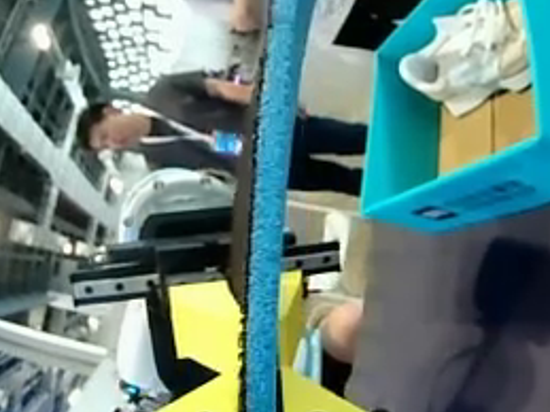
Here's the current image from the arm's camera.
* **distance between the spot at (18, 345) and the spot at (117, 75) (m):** 4.861
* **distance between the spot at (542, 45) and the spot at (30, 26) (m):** 7.054
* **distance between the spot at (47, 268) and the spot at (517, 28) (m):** 7.715
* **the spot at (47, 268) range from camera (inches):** 269.4
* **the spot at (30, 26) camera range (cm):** 562.8
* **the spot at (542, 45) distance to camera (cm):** 35.3
